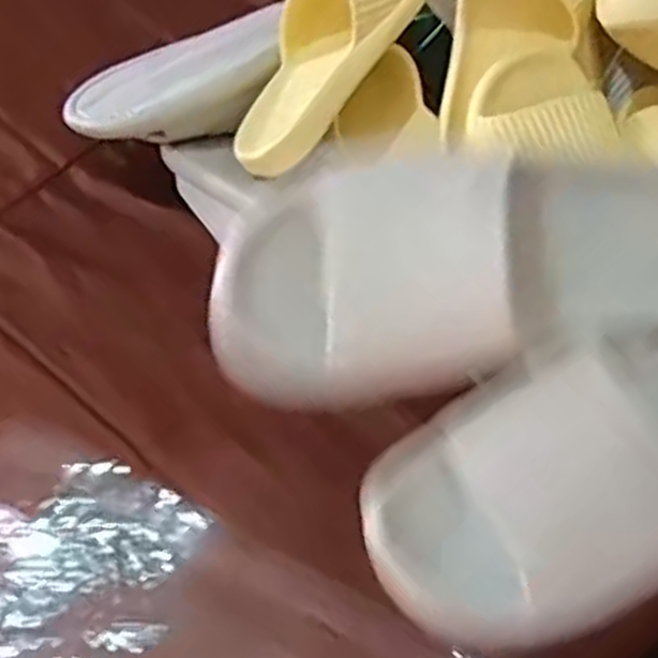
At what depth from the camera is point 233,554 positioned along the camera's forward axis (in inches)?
16.22

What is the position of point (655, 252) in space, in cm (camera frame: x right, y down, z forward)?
(17.5, -3.9, 43.4)

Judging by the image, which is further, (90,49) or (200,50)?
(90,49)

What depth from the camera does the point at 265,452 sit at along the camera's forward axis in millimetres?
627

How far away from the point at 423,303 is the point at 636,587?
166 mm

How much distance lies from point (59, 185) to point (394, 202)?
475 mm

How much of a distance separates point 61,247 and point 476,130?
37.0 centimetres

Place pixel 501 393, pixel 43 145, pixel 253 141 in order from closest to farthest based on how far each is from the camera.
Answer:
pixel 501 393 → pixel 253 141 → pixel 43 145

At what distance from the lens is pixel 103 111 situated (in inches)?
28.18

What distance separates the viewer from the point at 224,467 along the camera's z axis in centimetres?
62.7

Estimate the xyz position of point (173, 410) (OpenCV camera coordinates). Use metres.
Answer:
(-0.116, 0.067, 0.662)

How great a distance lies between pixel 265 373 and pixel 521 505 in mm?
139

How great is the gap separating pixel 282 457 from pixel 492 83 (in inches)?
12.52

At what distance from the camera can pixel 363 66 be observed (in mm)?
681

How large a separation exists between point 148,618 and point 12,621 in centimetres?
6.2

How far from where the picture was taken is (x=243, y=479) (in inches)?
24.37

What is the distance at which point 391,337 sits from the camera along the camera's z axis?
39.1 centimetres

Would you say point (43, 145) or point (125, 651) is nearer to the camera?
point (125, 651)

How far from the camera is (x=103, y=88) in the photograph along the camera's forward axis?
0.726 m

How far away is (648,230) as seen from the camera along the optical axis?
17.18 inches

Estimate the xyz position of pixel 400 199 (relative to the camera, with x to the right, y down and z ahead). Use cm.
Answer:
(3.6, -5.8, 39.9)

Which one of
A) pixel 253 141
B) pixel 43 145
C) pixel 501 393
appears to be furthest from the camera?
pixel 43 145

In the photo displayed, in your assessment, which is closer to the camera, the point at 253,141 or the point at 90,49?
the point at 253,141
